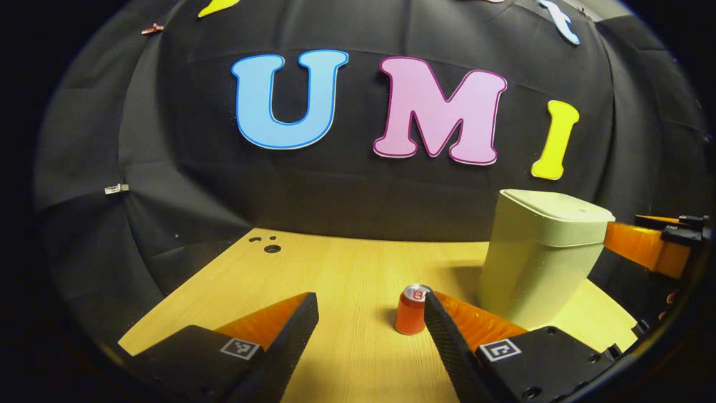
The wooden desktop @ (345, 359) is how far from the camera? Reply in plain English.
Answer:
The z-distance from the camera to the wooden desktop @ (345, 359) is 0.292 m.
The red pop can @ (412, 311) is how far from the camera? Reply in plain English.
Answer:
The z-distance from the camera to the red pop can @ (412, 311) is 0.322 m.
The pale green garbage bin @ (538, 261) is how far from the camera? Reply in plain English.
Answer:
The z-distance from the camera to the pale green garbage bin @ (538, 261) is 0.238 m.
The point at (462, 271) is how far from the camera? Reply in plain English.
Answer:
The z-distance from the camera to the point at (462, 271) is 0.557 m.
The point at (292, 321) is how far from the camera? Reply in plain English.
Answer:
The z-distance from the camera to the point at (292, 321) is 0.107 m.
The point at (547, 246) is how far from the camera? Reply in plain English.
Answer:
The z-distance from the camera to the point at (547, 246) is 0.224 m.
